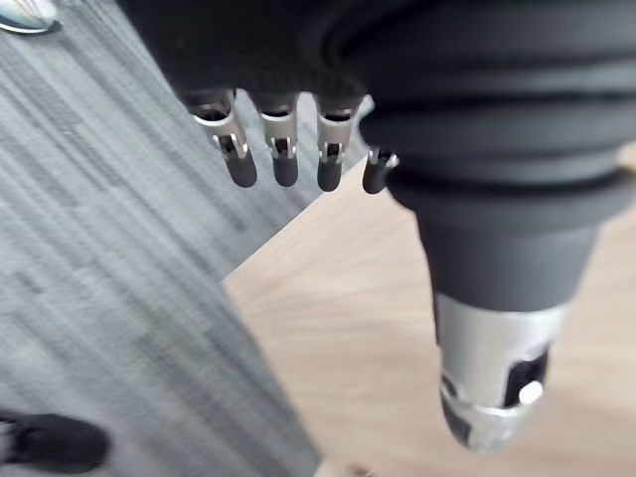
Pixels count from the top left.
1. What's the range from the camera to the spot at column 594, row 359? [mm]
The spot at column 594, row 359 sits about 169 mm away.
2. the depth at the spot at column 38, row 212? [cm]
The camera is 48.0 cm from the spot at column 38, row 212.
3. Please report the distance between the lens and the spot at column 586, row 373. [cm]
That's 17.5 cm.
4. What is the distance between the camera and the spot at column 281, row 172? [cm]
About 16.2 cm from the camera.
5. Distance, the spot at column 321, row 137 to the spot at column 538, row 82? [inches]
They're about 3.9 in apart.
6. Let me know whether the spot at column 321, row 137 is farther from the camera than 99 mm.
yes
